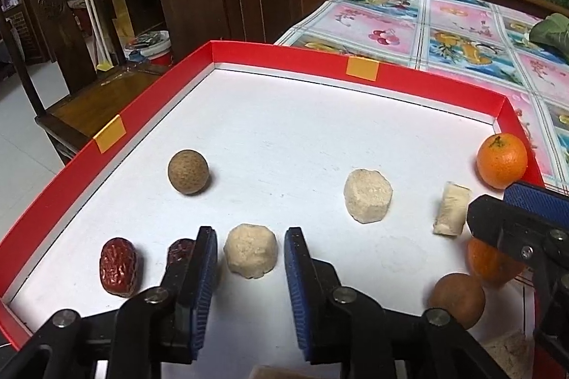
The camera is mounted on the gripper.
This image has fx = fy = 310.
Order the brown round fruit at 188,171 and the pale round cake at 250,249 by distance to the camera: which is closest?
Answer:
pale round cake
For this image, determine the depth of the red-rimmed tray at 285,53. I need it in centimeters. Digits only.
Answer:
24.9
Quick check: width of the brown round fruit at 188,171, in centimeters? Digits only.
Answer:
2.2
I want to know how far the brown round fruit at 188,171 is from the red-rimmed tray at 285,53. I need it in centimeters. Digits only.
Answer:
14.2
